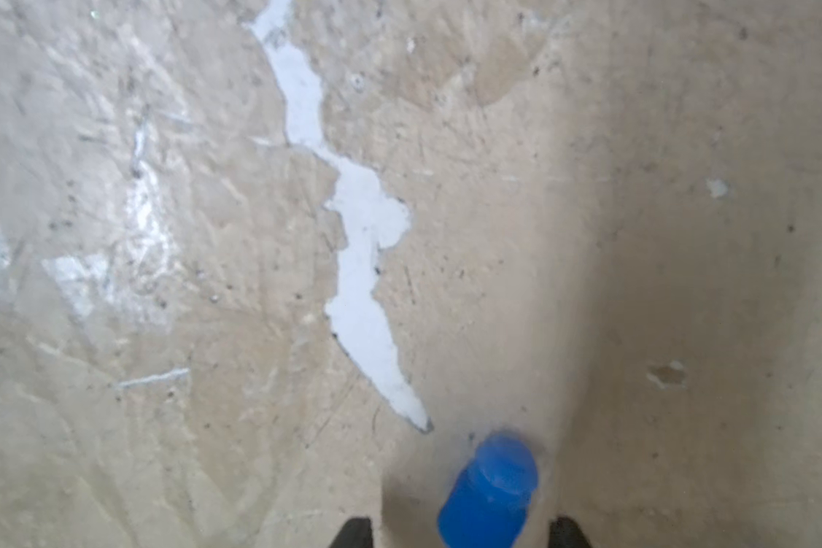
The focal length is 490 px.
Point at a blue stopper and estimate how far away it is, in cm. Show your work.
Pixel: (483, 515)
Edge pixels: (455, 482), (525, 517)
Size in the image = √((525 - 455)² + (517 - 482)²) = 78 px
True size ≈ 1.5 cm
Distance from the camera = focal length · true size / size in the image = 490 · 1.5 / 78 = 9.4 cm
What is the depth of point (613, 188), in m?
0.09
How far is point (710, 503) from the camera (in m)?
0.12
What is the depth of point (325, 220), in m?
0.09
